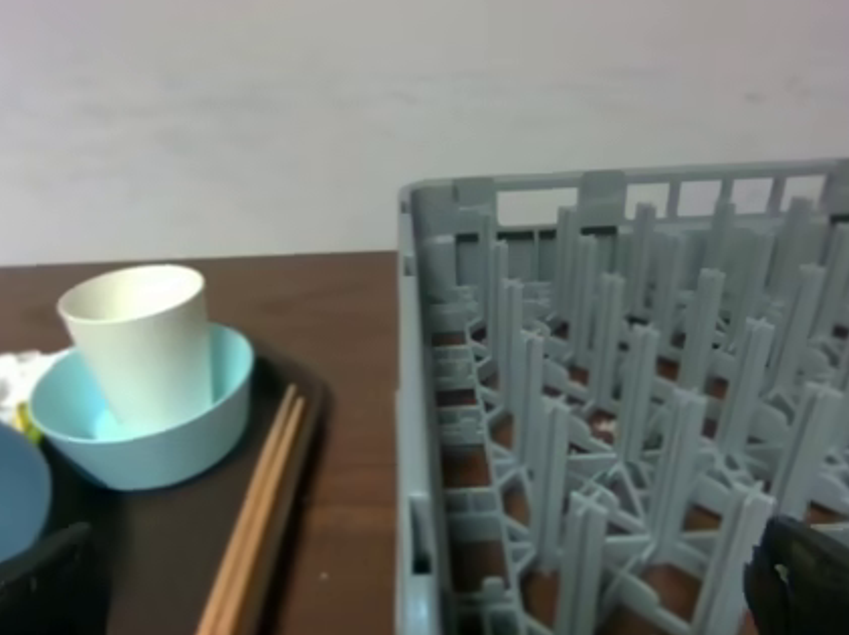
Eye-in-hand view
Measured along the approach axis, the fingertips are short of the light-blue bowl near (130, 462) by 7.8 inches.
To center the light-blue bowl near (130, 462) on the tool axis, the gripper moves 5.7 inches to the left and 4.8 inches down.
